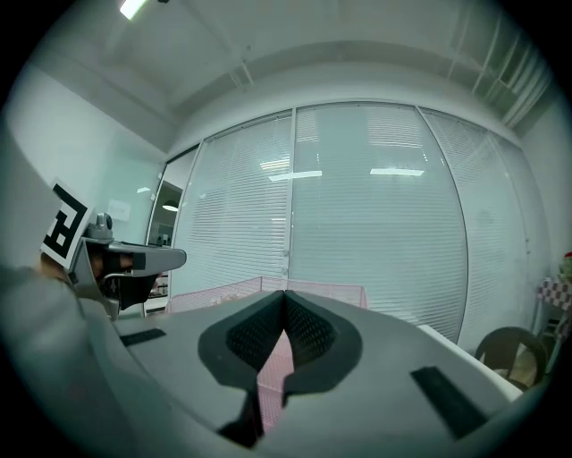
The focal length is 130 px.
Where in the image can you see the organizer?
[223,291]

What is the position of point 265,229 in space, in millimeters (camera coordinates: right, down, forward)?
(-123, 21, 801)

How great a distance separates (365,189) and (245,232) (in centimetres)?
75.5

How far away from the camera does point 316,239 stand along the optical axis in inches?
27.31

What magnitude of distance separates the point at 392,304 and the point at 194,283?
1282 millimetres

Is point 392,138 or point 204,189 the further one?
point 204,189

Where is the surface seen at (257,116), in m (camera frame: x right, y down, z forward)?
(-0.272, -1.040, 1.068)

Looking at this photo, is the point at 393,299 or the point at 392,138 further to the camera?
the point at 392,138

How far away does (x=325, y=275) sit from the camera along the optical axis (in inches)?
25.05

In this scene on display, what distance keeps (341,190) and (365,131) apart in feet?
1.699

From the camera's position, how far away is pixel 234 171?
39.46 inches

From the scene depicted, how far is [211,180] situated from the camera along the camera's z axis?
1068mm

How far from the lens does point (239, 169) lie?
0.991 metres

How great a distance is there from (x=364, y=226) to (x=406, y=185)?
0.365m

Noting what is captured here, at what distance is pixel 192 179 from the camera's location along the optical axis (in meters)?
1.169

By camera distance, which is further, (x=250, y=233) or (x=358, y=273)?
(x=250, y=233)

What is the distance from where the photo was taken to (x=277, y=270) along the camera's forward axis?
0.719m

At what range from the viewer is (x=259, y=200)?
86.2 cm
